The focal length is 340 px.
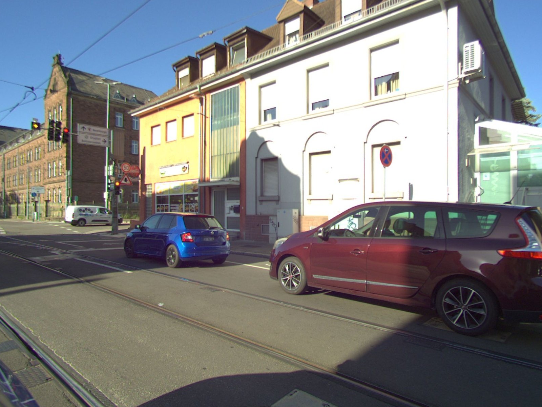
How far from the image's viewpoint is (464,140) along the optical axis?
10.3 meters

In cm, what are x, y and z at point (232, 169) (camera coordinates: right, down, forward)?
(-184, -157, 1602)

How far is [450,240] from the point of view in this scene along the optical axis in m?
4.14

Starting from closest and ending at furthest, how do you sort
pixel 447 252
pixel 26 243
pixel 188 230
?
pixel 447 252 → pixel 188 230 → pixel 26 243

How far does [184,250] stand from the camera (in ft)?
27.6

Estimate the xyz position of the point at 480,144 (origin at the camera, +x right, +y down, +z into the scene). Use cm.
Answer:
(690, -187, 1115)

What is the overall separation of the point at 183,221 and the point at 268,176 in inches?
269

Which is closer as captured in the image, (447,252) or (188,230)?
(447,252)

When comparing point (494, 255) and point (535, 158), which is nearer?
point (494, 255)

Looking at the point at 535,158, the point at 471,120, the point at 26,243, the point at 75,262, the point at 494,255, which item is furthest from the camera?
the point at 26,243

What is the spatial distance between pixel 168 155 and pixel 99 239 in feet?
19.4

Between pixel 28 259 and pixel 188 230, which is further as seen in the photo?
pixel 28 259

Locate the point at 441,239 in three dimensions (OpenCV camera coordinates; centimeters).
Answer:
(213, 44, 425)

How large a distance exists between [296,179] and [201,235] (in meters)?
6.10

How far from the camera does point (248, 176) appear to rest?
605 inches

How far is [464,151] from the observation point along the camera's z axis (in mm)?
10354

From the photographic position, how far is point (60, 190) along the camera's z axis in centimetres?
4705

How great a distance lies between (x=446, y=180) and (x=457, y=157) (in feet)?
2.31

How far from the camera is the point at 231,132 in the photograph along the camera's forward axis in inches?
634

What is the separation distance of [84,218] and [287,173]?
76.6 ft

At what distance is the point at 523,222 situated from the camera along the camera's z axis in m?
3.76

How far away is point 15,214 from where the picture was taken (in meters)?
56.1

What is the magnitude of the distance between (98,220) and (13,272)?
25009 mm
